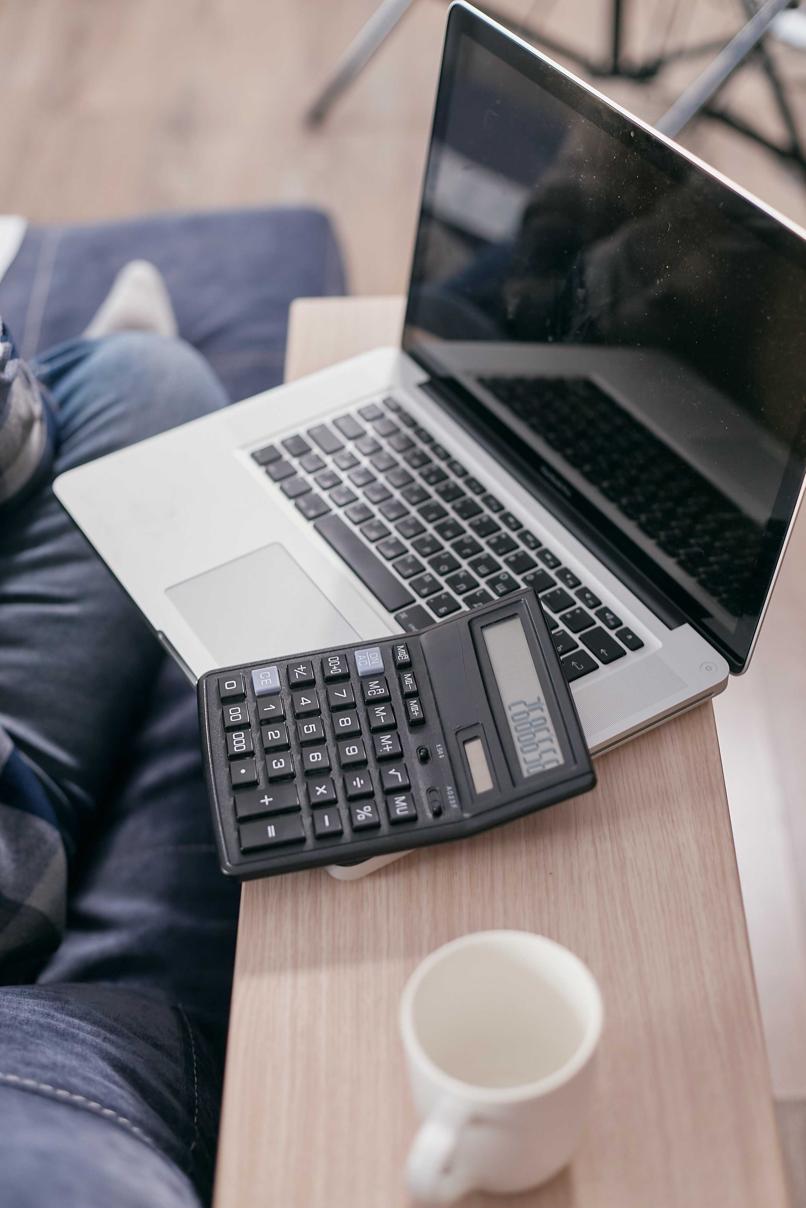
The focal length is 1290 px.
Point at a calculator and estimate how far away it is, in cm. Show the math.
Position in the image: (390, 741)
Opposite edges: (209, 788), (572, 697)
Size in pixels = √((572 − 209)² + (788 − 697)²) = 374 px
True size ≈ 18.4 cm
Depth = focal length × true size ÷ size in pixels = 1290 × 18.4 ÷ 374 = 63.5 cm
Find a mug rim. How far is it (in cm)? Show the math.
Position in the image: (522, 1087)
Opposite edges: (401, 1005), (597, 1044)
Size in pixels = √((597 − 401)² + (1044 − 1005)²) = 200 px
True size ≈ 7.7 cm
Depth = focal length × true size ÷ size in pixels = 1290 × 7.7 ÷ 200 = 49.7 cm
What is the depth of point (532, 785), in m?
0.623
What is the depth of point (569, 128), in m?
0.680
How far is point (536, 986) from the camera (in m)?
0.543
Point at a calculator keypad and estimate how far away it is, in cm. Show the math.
Position in the image: (326, 749)
Opposite edges: (222, 793), (423, 708)
Size in pixels = √((423 − 222)² + (793 − 708)²) = 218 px
True size ≈ 10.7 cm
Depth = focal length × true size ÷ size in pixels = 1290 × 10.7 ÷ 218 = 63.3 cm
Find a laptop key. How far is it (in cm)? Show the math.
Position in the image: (365, 563)
Opposite edges: (324, 518), (405, 607)
Size in pixels = √((405 − 324)² + (607 − 518)²) = 120 px
True size ≈ 6.8 cm
Depth = focal length × true size ÷ size in pixels = 1290 × 6.8 ÷ 120 = 73.1 cm
